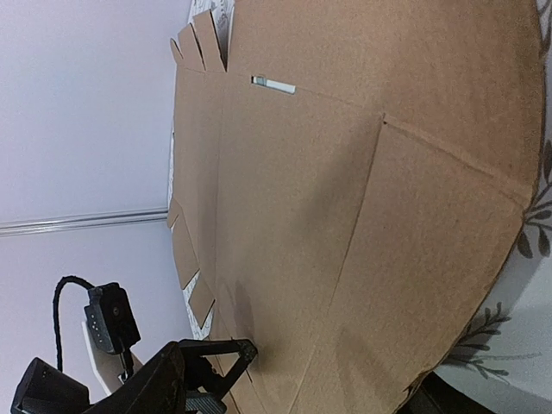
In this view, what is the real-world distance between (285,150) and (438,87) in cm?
8.8

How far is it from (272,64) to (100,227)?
2.748ft

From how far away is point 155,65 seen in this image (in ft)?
1.537

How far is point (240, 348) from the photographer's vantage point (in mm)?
219

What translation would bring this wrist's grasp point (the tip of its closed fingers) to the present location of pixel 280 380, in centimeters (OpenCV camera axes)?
(0.1, 6.7, 8.3)

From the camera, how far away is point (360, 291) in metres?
0.103

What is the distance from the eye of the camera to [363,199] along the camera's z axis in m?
0.099

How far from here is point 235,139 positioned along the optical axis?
8.19 inches

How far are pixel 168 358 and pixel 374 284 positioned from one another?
0.239ft

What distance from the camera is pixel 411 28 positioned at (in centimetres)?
7.0

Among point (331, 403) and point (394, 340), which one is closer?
point (394, 340)

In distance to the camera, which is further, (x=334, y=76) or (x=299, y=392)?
(x=299, y=392)

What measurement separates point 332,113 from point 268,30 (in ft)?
0.262

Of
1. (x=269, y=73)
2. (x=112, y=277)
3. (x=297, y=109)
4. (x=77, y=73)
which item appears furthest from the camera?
(x=112, y=277)

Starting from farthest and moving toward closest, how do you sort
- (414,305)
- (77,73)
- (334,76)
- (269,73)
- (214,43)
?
1. (77,73)
2. (214,43)
3. (269,73)
4. (334,76)
5. (414,305)

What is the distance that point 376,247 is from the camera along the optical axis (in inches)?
3.71

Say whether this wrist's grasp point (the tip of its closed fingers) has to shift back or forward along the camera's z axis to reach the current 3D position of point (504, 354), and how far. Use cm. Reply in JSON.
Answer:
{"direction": "back", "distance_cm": 4.1}

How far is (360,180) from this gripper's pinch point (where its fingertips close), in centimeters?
6.7

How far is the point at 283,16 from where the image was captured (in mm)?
133

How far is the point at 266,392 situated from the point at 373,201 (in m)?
0.193

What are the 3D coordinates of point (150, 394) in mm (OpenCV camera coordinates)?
(-35, 52, 65)

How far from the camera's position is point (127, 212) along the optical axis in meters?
0.806

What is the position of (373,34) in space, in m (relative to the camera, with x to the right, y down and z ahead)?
(0.032, -0.057, 0.084)

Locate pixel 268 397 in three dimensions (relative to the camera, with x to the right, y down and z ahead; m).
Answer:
(-0.007, 0.155, 0.204)

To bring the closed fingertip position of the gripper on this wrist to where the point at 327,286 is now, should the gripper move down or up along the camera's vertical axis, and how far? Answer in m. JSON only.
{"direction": "up", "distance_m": 0.018}

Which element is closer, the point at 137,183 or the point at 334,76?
the point at 334,76

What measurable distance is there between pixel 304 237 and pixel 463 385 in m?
0.093
